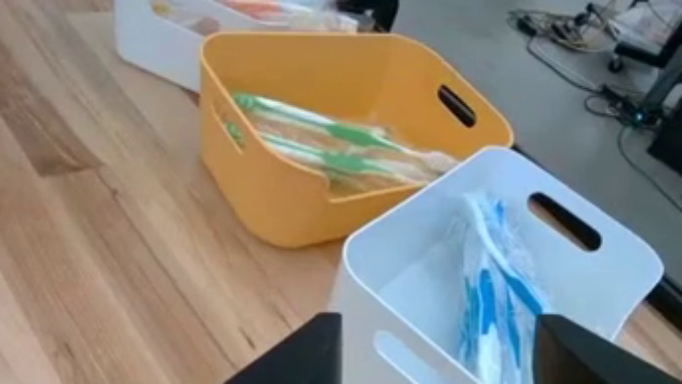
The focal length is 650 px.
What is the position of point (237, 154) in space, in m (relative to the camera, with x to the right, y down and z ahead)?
(-0.061, -0.022, 0.395)

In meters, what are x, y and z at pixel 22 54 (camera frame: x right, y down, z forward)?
(-0.230, -0.099, 0.487)

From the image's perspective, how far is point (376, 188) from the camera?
1.543 ft

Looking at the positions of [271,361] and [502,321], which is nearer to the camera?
[271,361]

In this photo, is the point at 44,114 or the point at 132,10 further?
the point at 132,10

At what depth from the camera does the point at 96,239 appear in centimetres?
37.7

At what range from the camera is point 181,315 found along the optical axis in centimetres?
35.5

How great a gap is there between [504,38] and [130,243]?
319.9 centimetres

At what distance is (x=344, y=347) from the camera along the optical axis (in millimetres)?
325

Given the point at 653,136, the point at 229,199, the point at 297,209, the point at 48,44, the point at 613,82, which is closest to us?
the point at 297,209

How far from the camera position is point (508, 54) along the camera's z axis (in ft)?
10.460

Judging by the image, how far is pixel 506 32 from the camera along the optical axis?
11.157ft

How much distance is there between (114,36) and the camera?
21.34 inches

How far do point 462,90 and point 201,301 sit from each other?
262mm

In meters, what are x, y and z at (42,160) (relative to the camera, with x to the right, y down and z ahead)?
(-0.184, -0.019, 0.412)

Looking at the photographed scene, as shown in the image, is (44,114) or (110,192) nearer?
(110,192)

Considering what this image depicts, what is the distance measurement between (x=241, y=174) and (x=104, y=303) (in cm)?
10.8

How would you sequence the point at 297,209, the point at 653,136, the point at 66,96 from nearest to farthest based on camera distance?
the point at 297,209 < the point at 66,96 < the point at 653,136

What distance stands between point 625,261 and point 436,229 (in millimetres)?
124

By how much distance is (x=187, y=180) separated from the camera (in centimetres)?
44.1

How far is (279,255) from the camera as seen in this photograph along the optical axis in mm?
413

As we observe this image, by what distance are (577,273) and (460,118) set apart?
0.151m

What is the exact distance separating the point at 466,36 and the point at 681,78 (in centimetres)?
104.0
